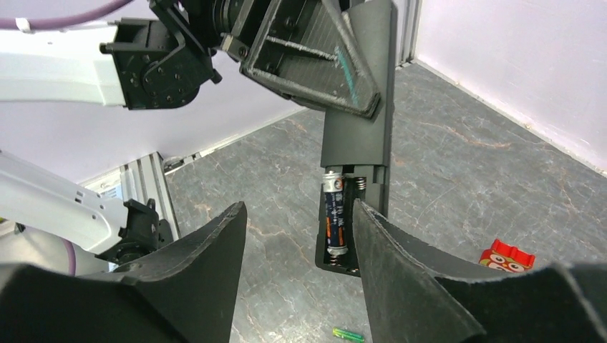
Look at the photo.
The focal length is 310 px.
the dark battery at pixel (331, 179) left-right relation to gripper - Right
the dark battery at pixel (331, 179) approach depth from the jaw tips - 17 millimeters
